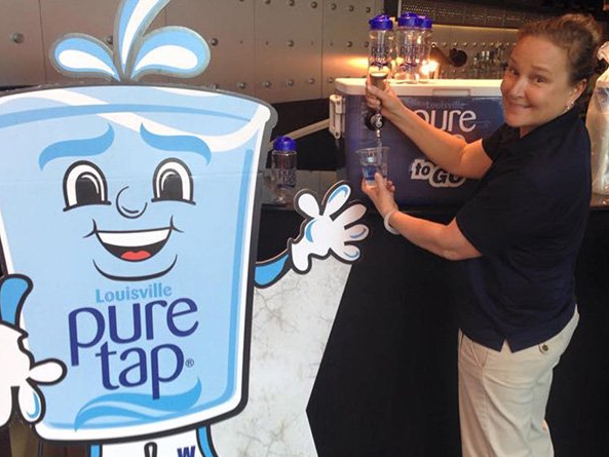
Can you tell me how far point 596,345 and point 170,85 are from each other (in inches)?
62.5

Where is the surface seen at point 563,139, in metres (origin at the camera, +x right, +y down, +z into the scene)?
(0.57, -0.20, 1.47)

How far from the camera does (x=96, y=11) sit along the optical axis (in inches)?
110

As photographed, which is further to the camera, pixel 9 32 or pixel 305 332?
pixel 9 32

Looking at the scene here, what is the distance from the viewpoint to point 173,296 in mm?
1504

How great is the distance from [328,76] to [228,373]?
287 centimetres

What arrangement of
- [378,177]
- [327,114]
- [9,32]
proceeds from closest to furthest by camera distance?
1. [378,177]
2. [9,32]
3. [327,114]

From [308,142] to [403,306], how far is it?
187cm

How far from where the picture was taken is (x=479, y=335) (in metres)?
1.65

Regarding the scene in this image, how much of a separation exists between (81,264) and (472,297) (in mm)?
910

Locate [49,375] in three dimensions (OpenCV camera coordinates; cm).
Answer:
(-54, 31, 145)

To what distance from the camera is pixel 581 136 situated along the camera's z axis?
1510mm

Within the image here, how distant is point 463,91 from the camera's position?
1736 mm

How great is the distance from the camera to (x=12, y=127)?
1326mm

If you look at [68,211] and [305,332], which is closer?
[68,211]

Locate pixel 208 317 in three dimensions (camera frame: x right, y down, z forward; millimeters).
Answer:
(-216, 203, 1547)

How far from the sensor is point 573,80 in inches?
57.2

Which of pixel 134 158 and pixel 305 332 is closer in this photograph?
pixel 134 158

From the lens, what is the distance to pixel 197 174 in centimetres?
146

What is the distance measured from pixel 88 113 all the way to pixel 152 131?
0.42 feet

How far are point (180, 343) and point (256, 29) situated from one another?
2.42 metres

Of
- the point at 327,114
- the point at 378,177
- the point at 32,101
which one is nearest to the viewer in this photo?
the point at 32,101

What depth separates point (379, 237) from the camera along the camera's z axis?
1.81 metres
